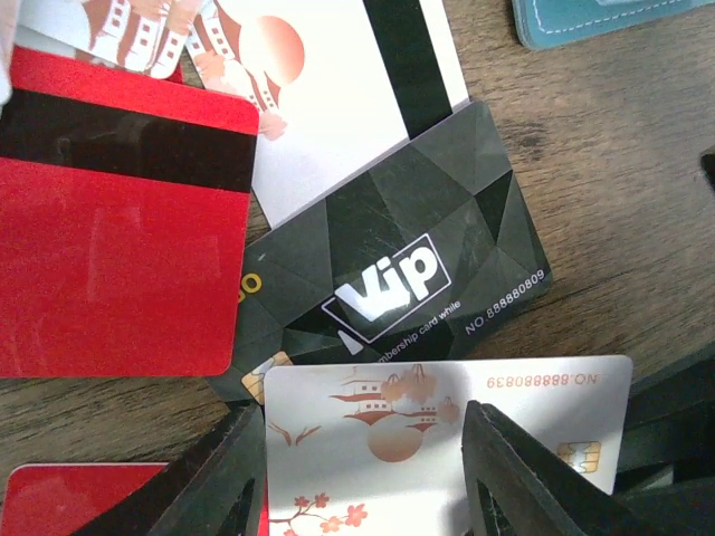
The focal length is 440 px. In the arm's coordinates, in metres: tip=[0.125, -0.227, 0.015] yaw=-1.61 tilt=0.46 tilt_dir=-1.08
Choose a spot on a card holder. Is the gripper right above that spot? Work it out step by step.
Card holder: at (547, 25)
Going straight down, the gripper lands at: (356, 420)
Error right in the picture ≈ 0.049 m
Error up in the picture ≈ 0.089 m
Picture right, in the arm's axes = (cos(yaw), sin(yaw)) = (cos(-1.61), sin(-1.61)) = (-0.039, -0.999)
Picture up, in the arm's axes = (-sin(yaw), cos(yaw)) = (0.999, -0.039)
Move = error right × picture right + error up × picture up = 0.049 × (-0.039, -0.999) + 0.089 × (0.999, -0.039) = (0.087, -0.052) m
Goal = tip + move = (0.125, -0.227) + (0.087, -0.052) = (0.212, -0.279) m
Length of the move = √(0.087² + (-0.052)²) = 0.101 m
Lined up (within 0.02 m)? 0.101 ≥ 0.02, so no
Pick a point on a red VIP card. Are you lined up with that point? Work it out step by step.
Red VIP card: at (127, 168)
Going straight down, the gripper lands at: (356, 420)
Error right in the picture ≈ -0.040 m
Error up in the picture ≈ 0.056 m
Picture right, in the arm's axes = (cos(yaw), sin(yaw)) = (cos(-1.61), sin(-1.61)) = (-0.039, -0.999)
Picture up, in the arm's axes = (-sin(yaw), cos(yaw)) = (0.999, -0.039)
Move = error right × picture right + error up × picture up = -0.040 × (-0.039, -0.999) + 0.056 × (0.999, -0.039) = (0.058, 0.038) m
Goal = tip + move = (0.125, -0.227) + (0.058, 0.038) = (0.183, -0.189) m
Length of the move = √(0.058² + 0.038²) = 0.069 m
Lined up (within 0.02 m)? 0.069 ≥ 0.02, so no
